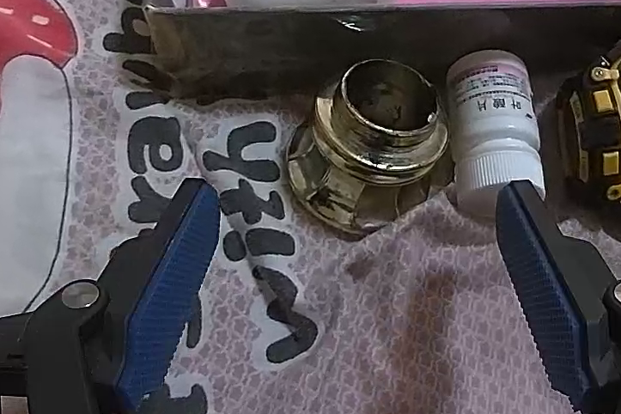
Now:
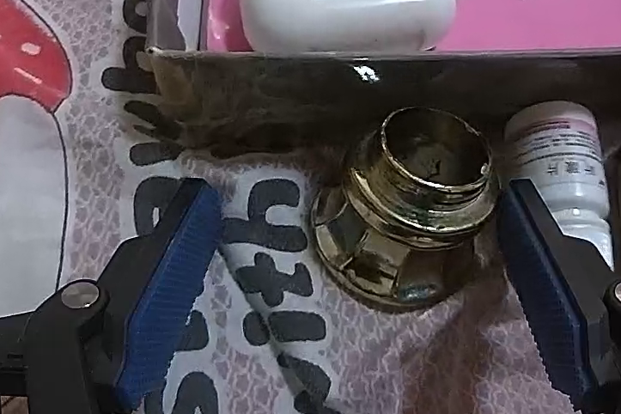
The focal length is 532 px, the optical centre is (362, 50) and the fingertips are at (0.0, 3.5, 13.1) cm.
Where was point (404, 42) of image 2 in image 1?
[358, 1]
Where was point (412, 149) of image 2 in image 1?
[375, 97]
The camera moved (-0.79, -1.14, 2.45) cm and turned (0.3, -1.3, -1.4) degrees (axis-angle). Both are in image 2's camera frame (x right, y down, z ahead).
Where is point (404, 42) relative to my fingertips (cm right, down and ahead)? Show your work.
Same point in image 1: (358, 1)
Lens distortion: small
Without the rotation = (358, 1) rotated by (-0.3, 1.3, 1.4) degrees = (371, 4)
Parallax in y = 4 − 42 = -38 px
Pixels from centre = 4 − 50 = -46 px
Depth = (focal length × move down − pixels from centre × move ahead) / parallax = (532 × (-1.14) − (-46) × 2.45) / (-38) = (-606.48 − (-112.7)) / (-38) = -493.78 / (-38) = 13.0 cm
Right of the camera = (x − centre x) × depth / focal length = (404 − 362) × 13.0 / 532 = 1.0 cm
Down from the camera = (y − centre y) × depth / focal length = (42 − 50) × 13.0 / 532 = -0.2 cm
From the fingertips = (right, down, depth) − fingertips = (1.0, -0.2, 13.0) − (0.0, 3.5, 13.1) = (1.0, -3.7, -0.1) cm
Would the fingertips close on that exact spot? no
